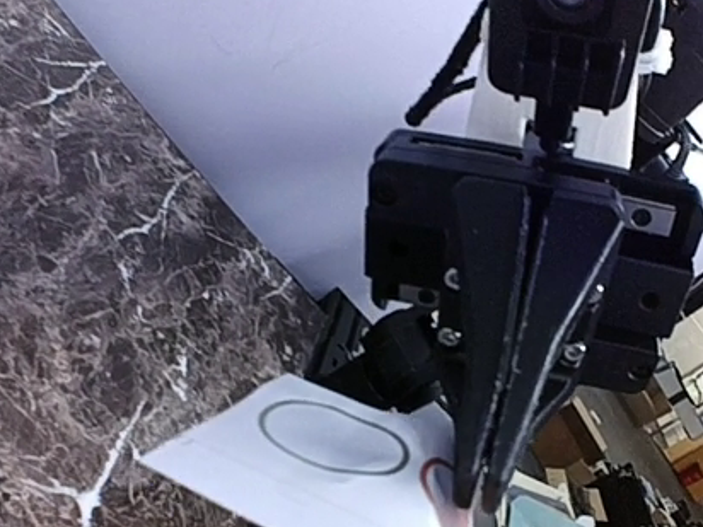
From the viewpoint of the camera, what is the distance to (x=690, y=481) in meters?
4.635

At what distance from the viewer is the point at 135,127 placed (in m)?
0.603

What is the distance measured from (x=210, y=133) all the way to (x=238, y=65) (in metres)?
0.094

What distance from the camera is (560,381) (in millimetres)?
157

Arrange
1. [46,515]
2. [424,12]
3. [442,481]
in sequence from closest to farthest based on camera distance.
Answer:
[442,481] < [46,515] < [424,12]

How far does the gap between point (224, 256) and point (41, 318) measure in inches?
10.15

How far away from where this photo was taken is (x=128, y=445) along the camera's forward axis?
0.362 metres

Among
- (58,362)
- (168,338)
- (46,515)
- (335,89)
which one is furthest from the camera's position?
(335,89)

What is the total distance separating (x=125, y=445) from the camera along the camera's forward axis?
360 millimetres

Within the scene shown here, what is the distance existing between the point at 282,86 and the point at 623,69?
0.611 meters

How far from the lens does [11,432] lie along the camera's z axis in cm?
29.5

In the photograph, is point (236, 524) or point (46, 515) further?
point (236, 524)

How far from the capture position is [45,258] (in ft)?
1.305

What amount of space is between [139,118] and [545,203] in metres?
0.571

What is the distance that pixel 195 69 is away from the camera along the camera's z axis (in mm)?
694

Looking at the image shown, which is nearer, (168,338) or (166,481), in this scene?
(166,481)

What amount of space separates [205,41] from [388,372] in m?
0.460

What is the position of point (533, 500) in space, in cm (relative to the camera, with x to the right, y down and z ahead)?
(26.7, 35.2, 79.1)

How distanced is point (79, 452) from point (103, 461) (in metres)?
0.018

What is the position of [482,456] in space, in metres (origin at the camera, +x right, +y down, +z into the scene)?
(0.026, 0.038, 0.110)

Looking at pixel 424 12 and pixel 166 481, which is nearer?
pixel 166 481

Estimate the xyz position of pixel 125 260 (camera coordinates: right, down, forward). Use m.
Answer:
(-0.191, -0.004, 0.472)

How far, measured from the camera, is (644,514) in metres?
2.805
